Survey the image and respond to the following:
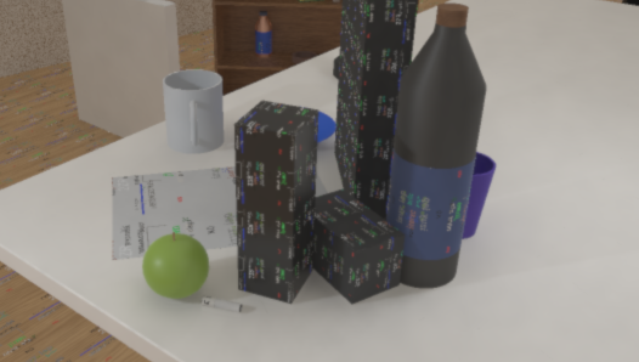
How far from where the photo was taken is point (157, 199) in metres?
0.951

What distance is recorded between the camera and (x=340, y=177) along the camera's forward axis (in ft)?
3.351

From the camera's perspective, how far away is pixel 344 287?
77.5cm

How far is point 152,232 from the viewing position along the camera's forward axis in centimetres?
88.0

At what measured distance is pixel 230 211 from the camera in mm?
930

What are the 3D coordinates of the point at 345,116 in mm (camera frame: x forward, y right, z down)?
(962, 36, -89)

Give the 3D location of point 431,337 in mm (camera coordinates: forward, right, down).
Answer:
(731, 117, 162)

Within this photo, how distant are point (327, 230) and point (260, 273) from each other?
8.8 cm

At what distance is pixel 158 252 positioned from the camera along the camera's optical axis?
736 millimetres

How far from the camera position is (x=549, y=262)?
857 mm

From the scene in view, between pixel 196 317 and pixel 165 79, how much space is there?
460mm

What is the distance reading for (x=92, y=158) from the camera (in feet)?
3.448

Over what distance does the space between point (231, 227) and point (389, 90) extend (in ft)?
0.875

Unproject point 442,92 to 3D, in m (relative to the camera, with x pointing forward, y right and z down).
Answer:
(0.690, 0.120, -0.086)

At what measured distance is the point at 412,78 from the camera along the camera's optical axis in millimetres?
708

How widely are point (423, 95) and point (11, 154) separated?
215.8 cm

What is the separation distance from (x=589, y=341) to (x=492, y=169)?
8.96 inches

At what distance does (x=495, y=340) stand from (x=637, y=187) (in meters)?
0.439
